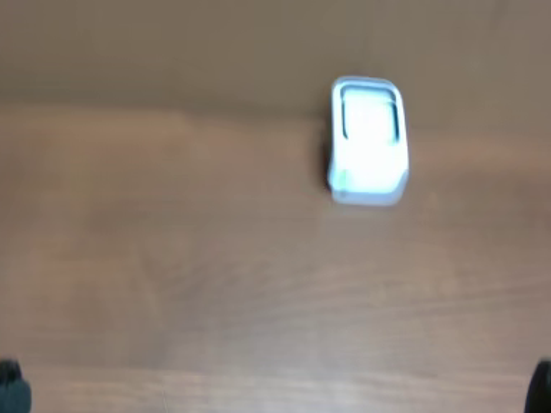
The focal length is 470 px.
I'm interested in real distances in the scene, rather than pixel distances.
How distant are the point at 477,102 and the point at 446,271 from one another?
0.909 feet

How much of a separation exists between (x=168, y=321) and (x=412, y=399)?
244 mm

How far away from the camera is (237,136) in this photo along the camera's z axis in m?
0.640

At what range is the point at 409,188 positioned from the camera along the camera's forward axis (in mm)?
615

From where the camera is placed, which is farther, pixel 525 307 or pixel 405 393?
pixel 525 307

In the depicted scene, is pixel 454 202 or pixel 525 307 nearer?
pixel 525 307

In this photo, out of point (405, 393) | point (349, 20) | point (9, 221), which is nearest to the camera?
point (405, 393)

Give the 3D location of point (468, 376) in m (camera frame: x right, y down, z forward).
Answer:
(0.188, 0.166, 0.455)

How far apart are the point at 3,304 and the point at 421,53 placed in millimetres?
569

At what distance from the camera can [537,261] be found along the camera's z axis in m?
0.562

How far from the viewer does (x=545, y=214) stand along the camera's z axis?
2.017 ft

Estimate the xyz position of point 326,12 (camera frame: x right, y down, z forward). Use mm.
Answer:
(60, -234, 572)

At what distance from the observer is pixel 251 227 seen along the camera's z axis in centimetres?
54.3

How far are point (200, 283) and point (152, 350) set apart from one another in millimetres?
86

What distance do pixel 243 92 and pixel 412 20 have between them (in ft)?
0.770

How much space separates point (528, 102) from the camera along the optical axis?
678 millimetres

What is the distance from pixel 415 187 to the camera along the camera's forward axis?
0.619 meters

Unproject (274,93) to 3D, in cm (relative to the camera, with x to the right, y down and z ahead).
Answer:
(-0.2, -15.7, 65.8)

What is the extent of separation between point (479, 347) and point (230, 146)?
380 mm

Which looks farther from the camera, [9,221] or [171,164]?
[171,164]

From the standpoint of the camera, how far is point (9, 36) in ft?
1.956

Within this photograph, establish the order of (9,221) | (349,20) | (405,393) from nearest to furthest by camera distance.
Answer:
(405,393), (9,221), (349,20)

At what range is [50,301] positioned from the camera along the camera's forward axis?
45.0 centimetres
